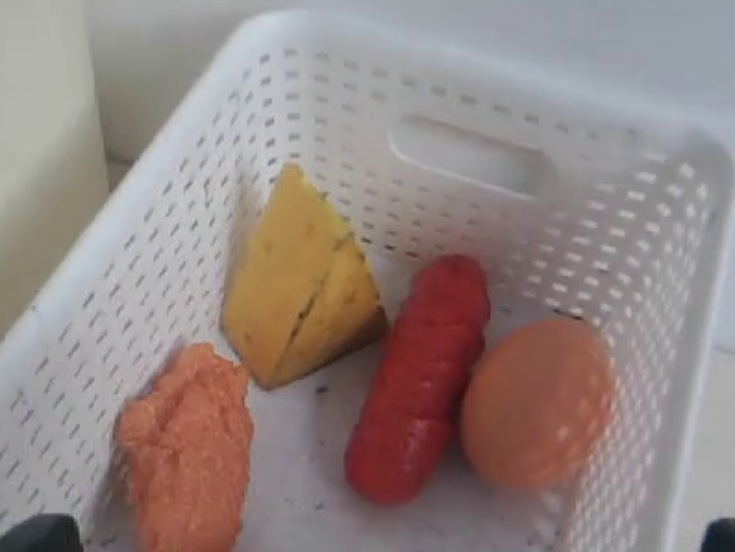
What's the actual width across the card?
The camera can't see the card from here.
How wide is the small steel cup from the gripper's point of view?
There isn't a small steel cup in this view.
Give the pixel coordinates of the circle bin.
I'd need a view that shows the circle bin, and this one doesn't.
